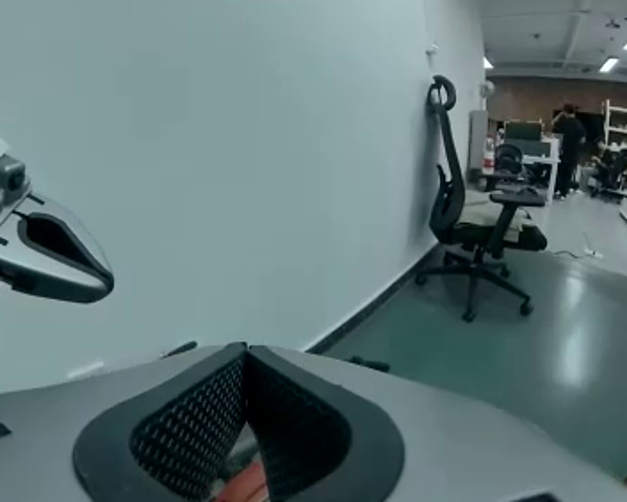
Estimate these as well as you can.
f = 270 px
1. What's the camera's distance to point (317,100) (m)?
I'd say 0.720 m.
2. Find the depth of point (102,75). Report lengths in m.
The depth is 0.314 m.
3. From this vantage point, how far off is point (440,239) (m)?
Depth: 1.436 m.
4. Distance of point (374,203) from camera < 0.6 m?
no
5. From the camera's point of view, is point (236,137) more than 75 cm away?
no
